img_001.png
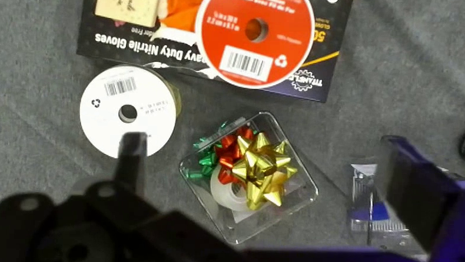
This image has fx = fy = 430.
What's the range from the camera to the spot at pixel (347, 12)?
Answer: 40.3 cm
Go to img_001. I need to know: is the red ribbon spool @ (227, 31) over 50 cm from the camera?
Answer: no
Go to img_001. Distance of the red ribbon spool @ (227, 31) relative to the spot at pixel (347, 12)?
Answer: 11.8 cm
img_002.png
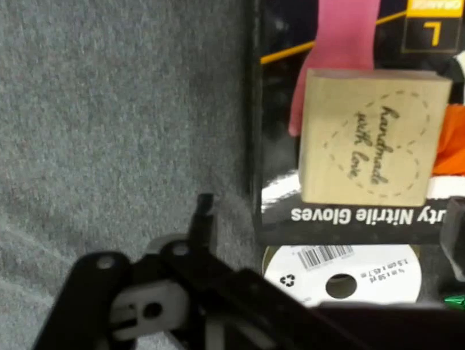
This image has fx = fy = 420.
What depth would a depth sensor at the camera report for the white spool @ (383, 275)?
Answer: 26.2 cm
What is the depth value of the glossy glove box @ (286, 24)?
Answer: 17.0 cm
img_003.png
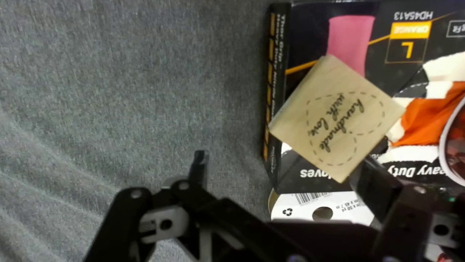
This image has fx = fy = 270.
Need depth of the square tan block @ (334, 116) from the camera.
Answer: 15.4 cm
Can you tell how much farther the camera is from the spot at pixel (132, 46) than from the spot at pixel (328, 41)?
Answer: 5.6 cm
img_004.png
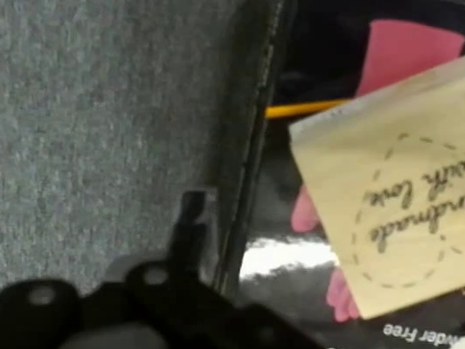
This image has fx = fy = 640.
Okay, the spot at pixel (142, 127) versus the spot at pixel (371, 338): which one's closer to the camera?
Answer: the spot at pixel (371, 338)
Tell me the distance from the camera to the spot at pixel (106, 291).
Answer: 12.0 cm
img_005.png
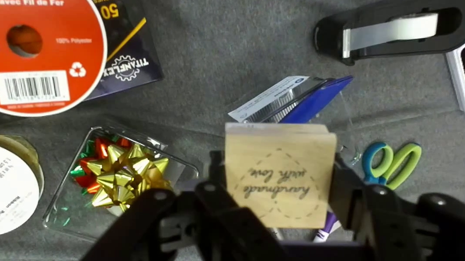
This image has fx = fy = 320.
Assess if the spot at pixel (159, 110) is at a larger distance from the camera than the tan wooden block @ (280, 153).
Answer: yes
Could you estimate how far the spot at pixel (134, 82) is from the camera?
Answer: 26.4 cm
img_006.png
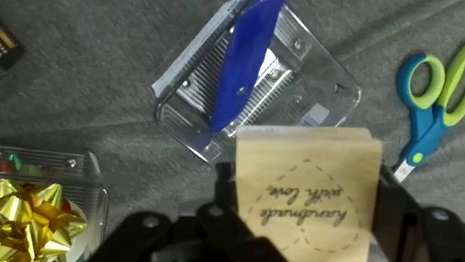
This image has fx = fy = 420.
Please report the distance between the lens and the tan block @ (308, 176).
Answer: 15.1 cm
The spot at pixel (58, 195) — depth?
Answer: 25.6 cm
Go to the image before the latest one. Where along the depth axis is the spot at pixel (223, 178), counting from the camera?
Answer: 14.4 cm
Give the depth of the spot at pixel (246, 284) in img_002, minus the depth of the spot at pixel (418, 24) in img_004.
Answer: -7.5 cm
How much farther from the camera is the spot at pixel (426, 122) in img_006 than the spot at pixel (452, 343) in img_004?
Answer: 20.8 cm
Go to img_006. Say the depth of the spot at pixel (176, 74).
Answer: 32.1 cm
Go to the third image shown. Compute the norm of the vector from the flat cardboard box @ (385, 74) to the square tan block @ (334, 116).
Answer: 4.3 cm
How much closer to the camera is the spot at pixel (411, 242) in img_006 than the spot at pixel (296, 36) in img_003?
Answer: 2.7 cm
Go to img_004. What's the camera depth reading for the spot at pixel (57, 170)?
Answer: 24.6 cm
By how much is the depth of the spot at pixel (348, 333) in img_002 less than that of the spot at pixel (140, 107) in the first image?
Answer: 35.9 cm
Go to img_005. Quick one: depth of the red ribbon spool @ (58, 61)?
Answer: 21.1 cm
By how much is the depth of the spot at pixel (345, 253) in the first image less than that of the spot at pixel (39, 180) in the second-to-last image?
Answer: 20.3 cm
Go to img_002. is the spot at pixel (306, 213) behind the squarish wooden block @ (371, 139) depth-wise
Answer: yes
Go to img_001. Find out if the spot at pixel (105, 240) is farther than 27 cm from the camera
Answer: no
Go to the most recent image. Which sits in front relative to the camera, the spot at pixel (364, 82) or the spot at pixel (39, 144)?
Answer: the spot at pixel (39, 144)
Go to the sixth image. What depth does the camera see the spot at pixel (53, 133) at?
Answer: 31.4 cm
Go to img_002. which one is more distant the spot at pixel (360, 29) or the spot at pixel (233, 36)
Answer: the spot at pixel (233, 36)
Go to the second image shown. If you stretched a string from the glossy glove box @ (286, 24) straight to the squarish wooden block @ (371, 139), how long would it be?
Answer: 5.8 cm
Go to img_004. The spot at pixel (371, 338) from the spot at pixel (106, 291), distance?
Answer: 10.5 cm
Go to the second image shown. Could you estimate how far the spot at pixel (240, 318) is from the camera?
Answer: 8.6 cm
